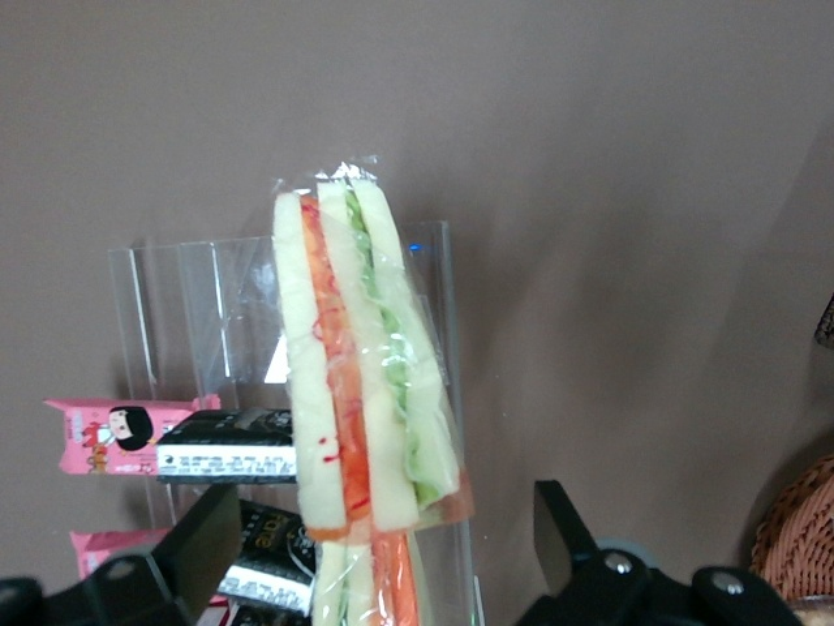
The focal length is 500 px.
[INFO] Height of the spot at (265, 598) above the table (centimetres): 14.2
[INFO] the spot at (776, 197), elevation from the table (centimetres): 0.0
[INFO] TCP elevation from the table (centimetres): 24.1
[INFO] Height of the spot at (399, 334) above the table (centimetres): 21.3
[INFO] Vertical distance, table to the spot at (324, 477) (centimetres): 25.1
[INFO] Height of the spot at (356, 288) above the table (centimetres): 20.0
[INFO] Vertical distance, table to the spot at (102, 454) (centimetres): 6.8
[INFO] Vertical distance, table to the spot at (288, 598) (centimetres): 14.2
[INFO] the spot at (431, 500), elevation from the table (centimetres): 25.3
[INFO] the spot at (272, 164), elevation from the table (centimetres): 0.0
